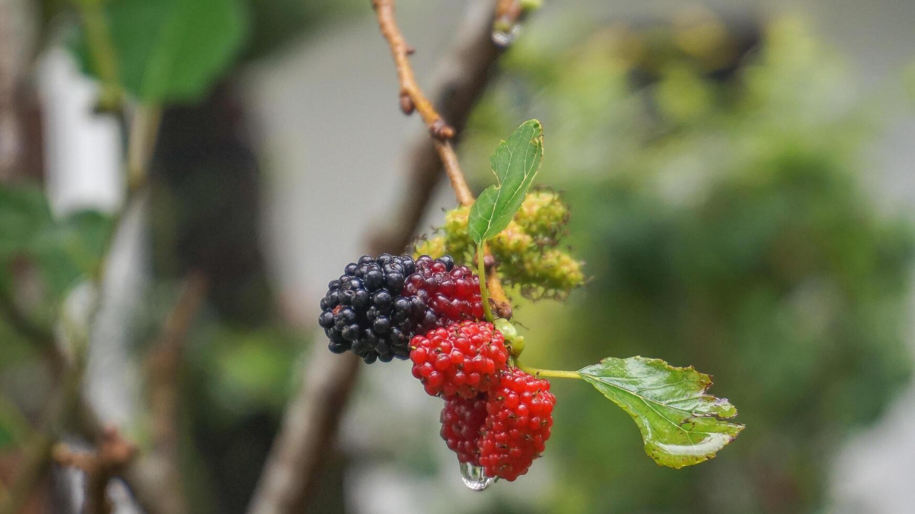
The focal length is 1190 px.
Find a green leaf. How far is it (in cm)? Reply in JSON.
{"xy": [666, 408], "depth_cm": 21.6}
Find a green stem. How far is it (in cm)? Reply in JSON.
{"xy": [483, 281], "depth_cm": 22.1}
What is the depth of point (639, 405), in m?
0.217
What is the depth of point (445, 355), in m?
0.217
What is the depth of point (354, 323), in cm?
23.6
